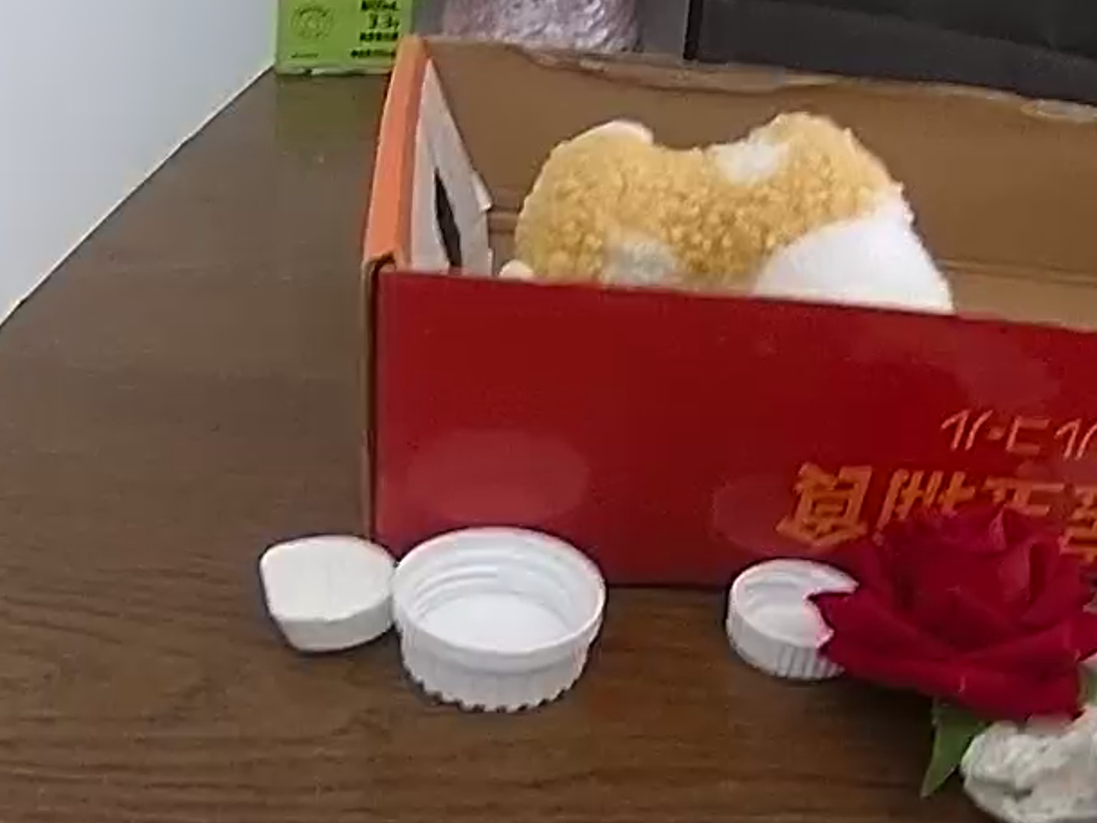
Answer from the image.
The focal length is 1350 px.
(1) Which way, right or left, is the correct direction to pan the camera to centre the yellow-and-white plush toy?
Solution: right
(2) If someone named the wrong side of the small white cap at (328, 587) for the yellow-and-white plush toy from the camera's view, which side would the error say: right or left?
Solution: left
(3) After a quarter turn to the left, which edge would the small white cap at (328, 587) be closer to, the top or bottom?
Solution: bottom
